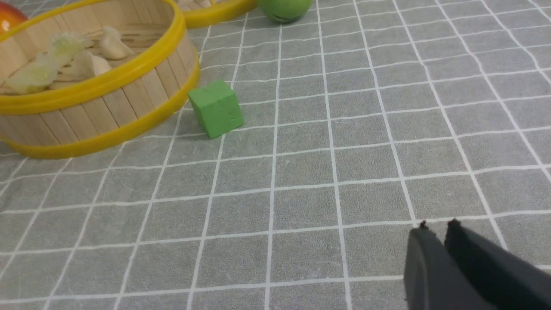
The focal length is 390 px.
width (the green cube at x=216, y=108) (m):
0.039
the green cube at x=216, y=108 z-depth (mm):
341
